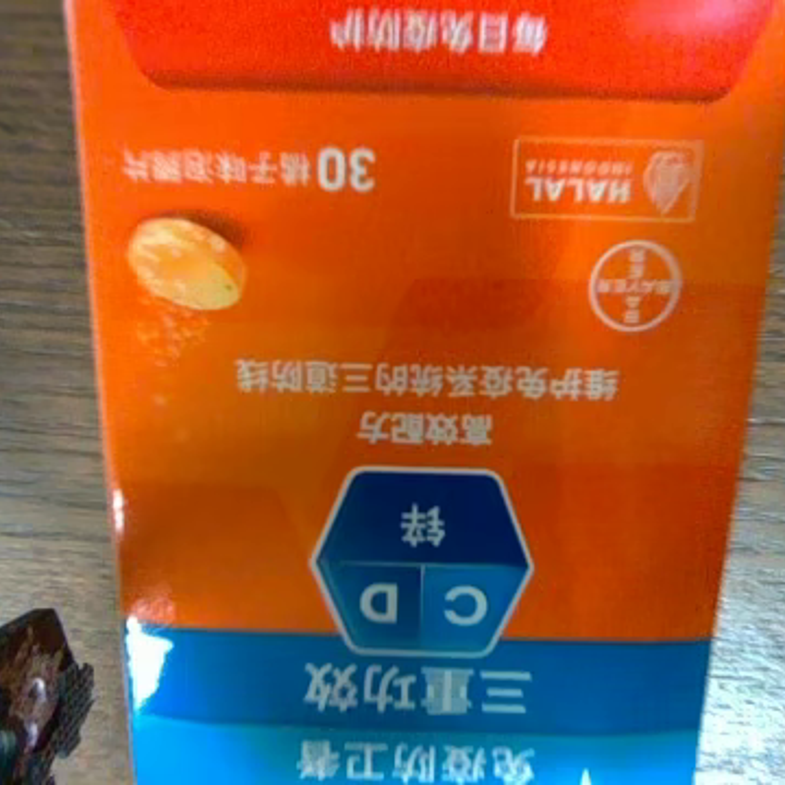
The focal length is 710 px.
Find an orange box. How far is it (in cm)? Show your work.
Position in the image: (428, 199)
Endpoints: (101, 392), (749, 392)
Size in the image = 749 - 101 = 648 px
Real size ≈ 6.5 cm
Distance from the camera = focal length * real size / size in the image = 710 * 6.5 / 648 = 7.1 cm
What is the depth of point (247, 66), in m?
0.065
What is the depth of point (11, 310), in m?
0.112
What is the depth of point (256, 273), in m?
0.069
